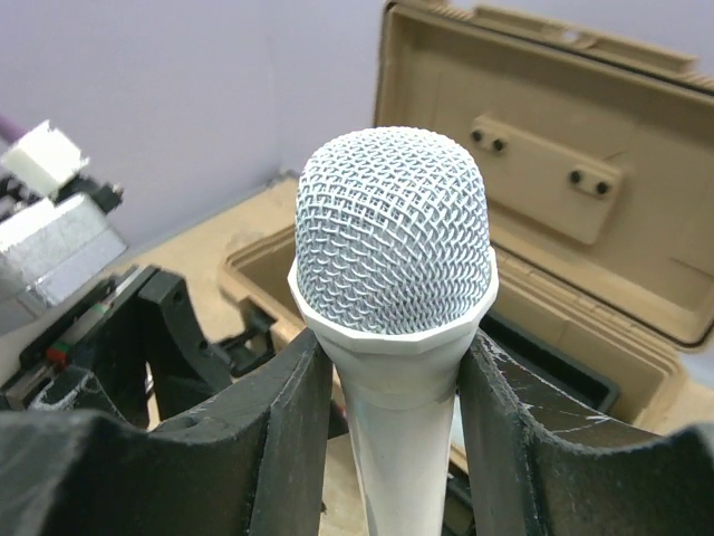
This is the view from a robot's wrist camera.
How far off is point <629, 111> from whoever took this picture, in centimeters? 42.0 cm
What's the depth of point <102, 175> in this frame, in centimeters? 79.6 cm
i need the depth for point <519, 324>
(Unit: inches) 21.3 in
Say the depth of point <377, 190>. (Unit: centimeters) 9.1 cm
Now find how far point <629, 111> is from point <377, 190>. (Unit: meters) 0.430 m
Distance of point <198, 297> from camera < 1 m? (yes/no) yes
